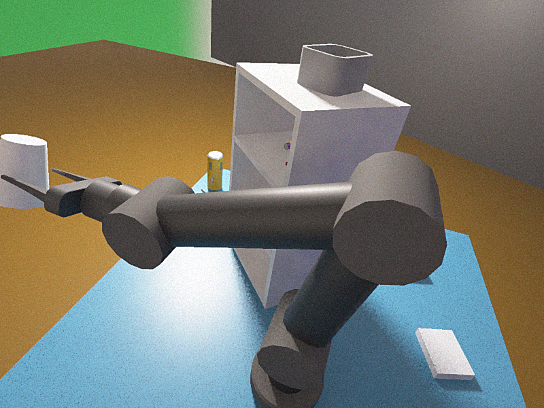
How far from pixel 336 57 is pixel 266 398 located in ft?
1.983

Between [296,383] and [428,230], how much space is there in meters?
0.361

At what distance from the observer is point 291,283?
2.457 feet

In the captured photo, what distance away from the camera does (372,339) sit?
73.3cm

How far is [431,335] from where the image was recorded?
0.737m

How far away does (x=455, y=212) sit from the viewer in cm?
248.9

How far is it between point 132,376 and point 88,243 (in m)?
1.371

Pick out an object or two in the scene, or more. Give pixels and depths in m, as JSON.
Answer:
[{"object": "can", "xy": [215, 171], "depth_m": 1.082}, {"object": "box", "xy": [444, 354], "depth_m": 0.701}, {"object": "cup", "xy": [24, 167], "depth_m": 0.539}, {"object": "bin", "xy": [333, 69], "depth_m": 0.538}]

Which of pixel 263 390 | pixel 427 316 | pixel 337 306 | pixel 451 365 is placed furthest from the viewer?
pixel 427 316

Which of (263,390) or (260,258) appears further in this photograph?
(260,258)

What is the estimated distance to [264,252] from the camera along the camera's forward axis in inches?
35.23

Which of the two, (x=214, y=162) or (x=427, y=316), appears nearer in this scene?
(x=427, y=316)

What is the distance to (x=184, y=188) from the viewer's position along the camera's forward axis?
1.765 feet

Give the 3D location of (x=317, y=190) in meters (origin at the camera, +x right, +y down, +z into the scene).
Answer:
(0.055, -0.017, 0.378)

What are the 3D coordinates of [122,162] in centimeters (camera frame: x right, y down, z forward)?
(-115.6, -31.7, 245.4)

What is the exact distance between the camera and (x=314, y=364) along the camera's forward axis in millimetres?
472

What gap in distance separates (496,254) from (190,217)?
7.706 feet

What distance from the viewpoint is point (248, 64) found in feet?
2.215
